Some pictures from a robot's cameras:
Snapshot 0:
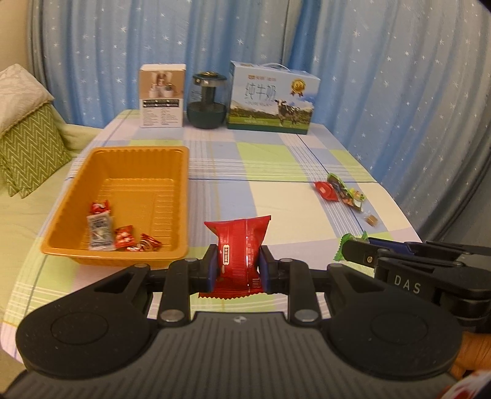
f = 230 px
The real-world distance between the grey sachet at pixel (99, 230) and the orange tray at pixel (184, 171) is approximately 17.5 centimeters.
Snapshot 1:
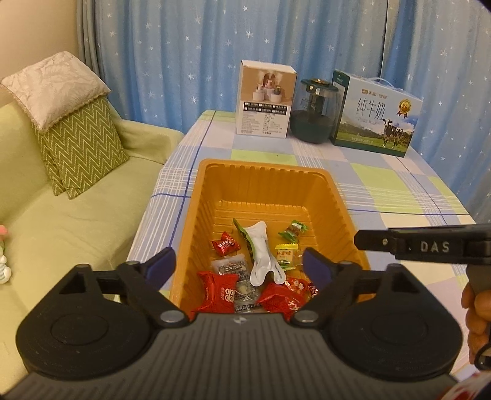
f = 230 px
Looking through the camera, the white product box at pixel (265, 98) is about 52.5 centimeters away.
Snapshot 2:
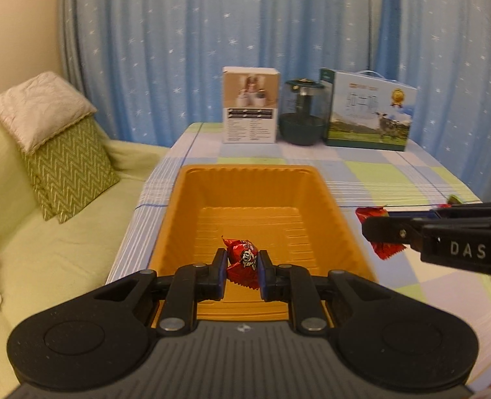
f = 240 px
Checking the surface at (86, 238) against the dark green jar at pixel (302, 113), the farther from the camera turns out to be the surface at (86, 238).
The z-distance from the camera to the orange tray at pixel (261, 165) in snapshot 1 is 36.1 centimeters.
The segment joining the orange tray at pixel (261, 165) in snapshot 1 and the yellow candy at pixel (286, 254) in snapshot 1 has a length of 14.7 centimeters.
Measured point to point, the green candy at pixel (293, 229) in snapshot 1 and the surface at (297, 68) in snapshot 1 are 68.8 centimeters apart.
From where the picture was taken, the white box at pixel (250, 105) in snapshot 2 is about 54.7 centimeters away.
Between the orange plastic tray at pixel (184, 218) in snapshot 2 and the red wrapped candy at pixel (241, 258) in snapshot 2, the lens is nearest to the red wrapped candy.
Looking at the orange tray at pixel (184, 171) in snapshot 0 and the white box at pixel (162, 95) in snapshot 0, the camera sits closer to the orange tray.
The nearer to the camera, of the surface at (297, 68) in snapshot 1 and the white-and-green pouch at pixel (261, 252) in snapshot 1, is the white-and-green pouch at pixel (261, 252) in snapshot 1.
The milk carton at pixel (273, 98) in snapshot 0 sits 64.9 centimeters from the camera.
